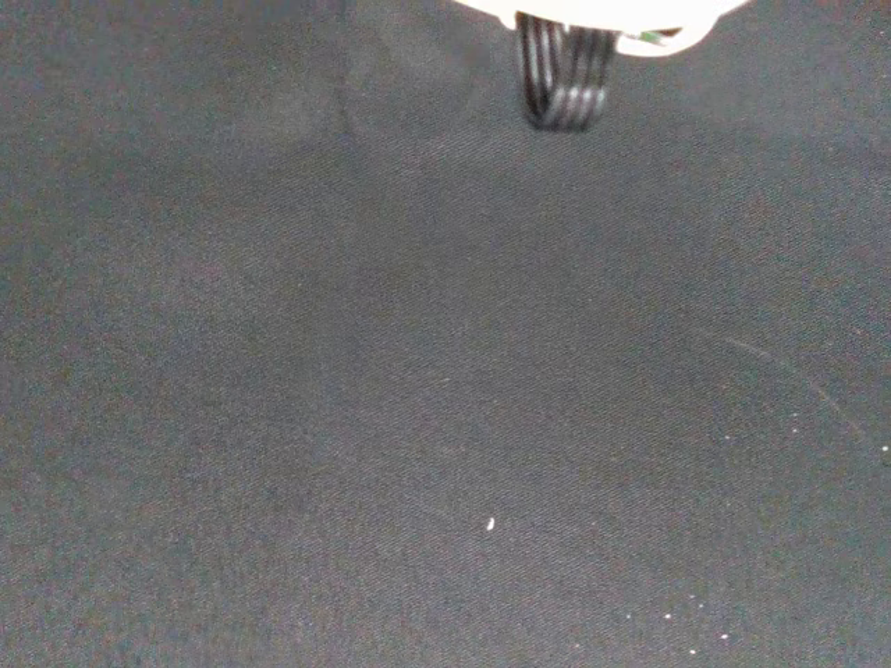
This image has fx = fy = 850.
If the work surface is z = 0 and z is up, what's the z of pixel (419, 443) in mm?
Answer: approx. 0 millimeters
